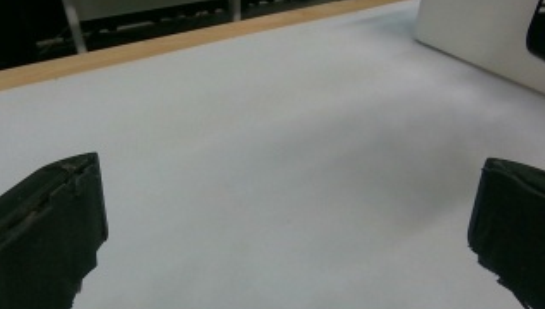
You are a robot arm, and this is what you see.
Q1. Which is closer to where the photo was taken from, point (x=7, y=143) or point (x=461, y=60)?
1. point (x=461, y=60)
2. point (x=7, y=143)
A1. 2.

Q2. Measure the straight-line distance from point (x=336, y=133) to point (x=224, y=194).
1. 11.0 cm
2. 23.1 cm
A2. 1.

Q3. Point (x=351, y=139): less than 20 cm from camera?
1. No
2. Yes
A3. 1.

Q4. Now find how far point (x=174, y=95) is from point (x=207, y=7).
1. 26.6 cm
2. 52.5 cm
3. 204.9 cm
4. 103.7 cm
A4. 3.

